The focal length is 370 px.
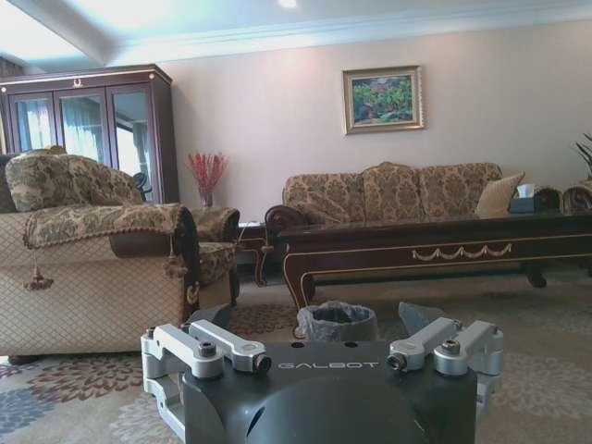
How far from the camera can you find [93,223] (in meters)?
1.367

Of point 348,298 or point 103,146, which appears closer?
point 348,298

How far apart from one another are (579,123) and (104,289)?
13.967 ft

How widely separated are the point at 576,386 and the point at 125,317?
161.9cm

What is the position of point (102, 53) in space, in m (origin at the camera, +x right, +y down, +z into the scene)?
(-1.975, -1.768, 3.656)

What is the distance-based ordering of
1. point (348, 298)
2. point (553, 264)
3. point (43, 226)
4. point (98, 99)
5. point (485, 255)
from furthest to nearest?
1. point (98, 99)
2. point (553, 264)
3. point (348, 298)
4. point (485, 255)
5. point (43, 226)

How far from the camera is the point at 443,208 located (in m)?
3.233

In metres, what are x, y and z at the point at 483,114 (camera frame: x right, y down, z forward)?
(1.824, -1.111, 3.543)

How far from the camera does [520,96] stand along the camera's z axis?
3.517 meters

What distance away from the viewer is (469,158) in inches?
140.38

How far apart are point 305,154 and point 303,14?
1.318 m

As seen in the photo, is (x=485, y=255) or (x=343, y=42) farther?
(x=343, y=42)

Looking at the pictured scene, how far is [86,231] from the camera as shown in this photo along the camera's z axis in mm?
1362

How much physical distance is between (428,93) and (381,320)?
2613mm

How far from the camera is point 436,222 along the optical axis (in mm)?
1580

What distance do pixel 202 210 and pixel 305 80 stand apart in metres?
1.981

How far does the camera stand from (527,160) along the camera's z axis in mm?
3537

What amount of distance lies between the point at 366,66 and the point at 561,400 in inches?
129.81

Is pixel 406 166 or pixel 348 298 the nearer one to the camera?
pixel 348 298

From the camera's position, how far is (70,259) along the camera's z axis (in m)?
1.414

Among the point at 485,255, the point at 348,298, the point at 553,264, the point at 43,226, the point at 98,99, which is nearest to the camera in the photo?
the point at 43,226

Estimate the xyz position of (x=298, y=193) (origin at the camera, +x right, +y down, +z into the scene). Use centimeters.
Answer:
(1.0, -31.0, 336.1)

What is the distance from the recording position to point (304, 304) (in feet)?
5.489
